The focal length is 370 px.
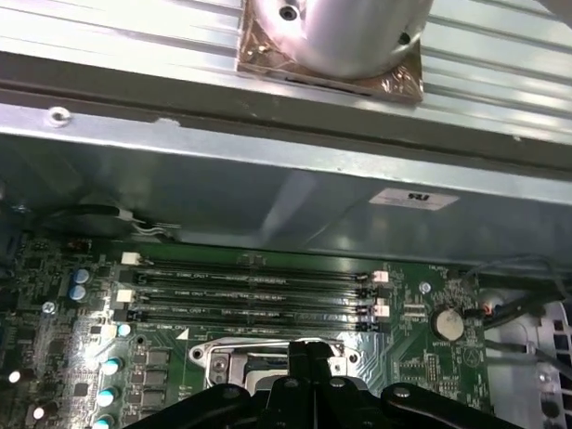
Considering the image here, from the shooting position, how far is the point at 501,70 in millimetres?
352

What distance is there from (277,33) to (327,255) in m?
0.178

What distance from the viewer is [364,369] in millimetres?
226

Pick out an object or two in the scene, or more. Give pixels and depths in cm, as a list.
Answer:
- coin battery (445, 322): 24.0 cm

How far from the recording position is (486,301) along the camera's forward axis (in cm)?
27.1

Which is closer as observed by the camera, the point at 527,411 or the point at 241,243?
the point at 241,243

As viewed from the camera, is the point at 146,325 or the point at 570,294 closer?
the point at 146,325

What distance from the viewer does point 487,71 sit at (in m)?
0.348

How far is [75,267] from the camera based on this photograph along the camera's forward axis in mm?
208

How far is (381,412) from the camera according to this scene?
0.303 feet

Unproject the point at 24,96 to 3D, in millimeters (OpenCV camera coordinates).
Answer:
(-57, -26, 79)

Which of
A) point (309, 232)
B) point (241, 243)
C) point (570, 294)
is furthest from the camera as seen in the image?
point (570, 294)

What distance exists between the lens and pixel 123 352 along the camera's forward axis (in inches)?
7.92

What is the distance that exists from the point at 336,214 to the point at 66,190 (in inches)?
4.43

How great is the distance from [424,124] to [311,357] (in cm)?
9.1

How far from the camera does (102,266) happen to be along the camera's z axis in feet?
0.690

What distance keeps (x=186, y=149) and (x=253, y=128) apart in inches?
0.66

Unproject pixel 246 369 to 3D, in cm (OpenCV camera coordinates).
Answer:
(-2.2, 8.7, 20.6)
